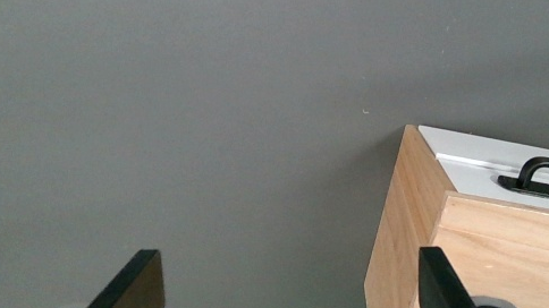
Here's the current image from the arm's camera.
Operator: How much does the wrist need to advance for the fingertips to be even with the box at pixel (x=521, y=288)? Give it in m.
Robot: 0.231 m
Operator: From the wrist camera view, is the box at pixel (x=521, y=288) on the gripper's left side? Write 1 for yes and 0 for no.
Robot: 0
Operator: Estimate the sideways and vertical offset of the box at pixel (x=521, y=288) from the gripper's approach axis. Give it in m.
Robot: 0.197 m to the right, 0.123 m down
